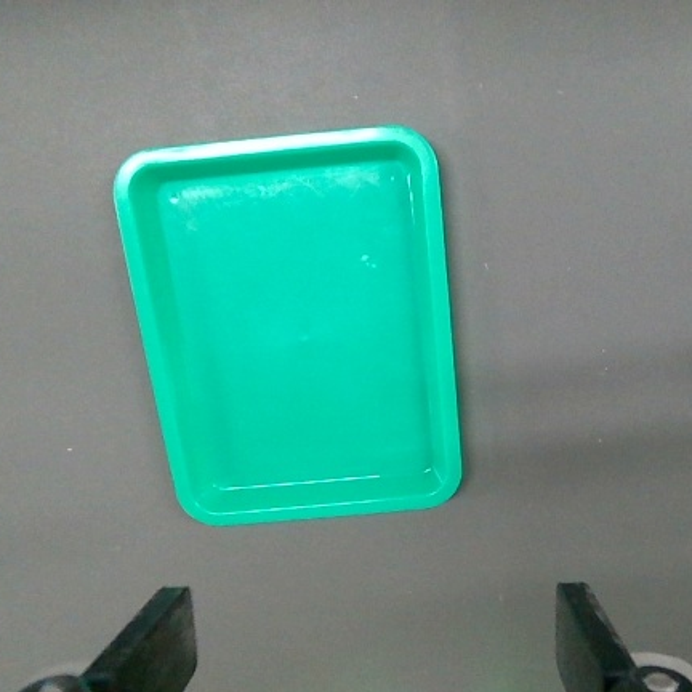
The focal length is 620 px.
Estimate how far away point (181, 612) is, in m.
0.145
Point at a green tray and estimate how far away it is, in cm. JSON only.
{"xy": [289, 268], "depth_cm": 54.4}
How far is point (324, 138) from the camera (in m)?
0.496
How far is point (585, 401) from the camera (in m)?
0.579
